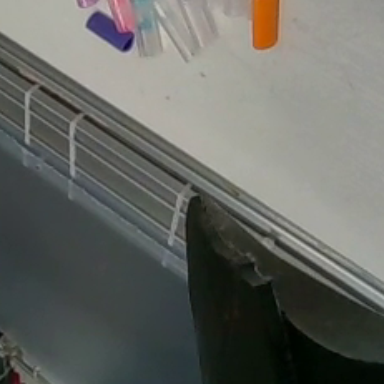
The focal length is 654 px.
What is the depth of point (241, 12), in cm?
32.9
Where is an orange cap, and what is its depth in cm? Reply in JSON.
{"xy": [265, 15], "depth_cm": 31.9}
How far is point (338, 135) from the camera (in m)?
0.343
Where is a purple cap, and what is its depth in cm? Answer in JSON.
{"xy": [109, 30], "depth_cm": 39.8}
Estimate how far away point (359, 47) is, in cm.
30.5
